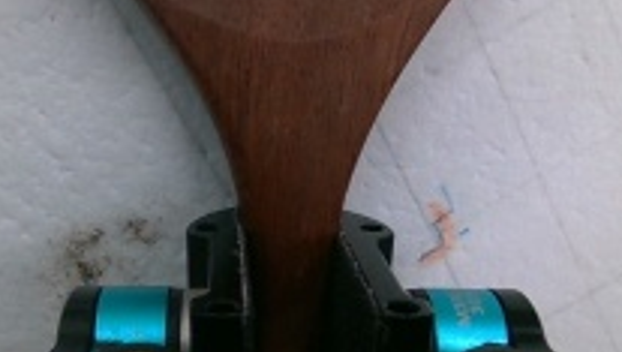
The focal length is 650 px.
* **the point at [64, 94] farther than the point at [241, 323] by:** 3 centimeters
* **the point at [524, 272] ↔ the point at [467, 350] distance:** 5 centimeters
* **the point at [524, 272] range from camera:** 12 centimeters
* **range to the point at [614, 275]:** 12 centimeters
